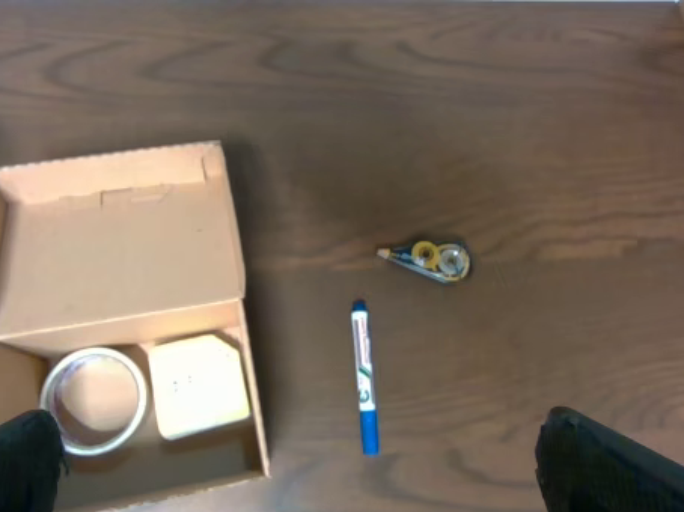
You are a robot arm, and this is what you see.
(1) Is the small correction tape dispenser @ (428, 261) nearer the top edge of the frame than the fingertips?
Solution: Yes
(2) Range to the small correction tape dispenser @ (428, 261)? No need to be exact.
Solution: 497 mm
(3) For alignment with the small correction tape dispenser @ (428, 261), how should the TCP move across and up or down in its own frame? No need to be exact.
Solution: Right 132 mm, then down 128 mm
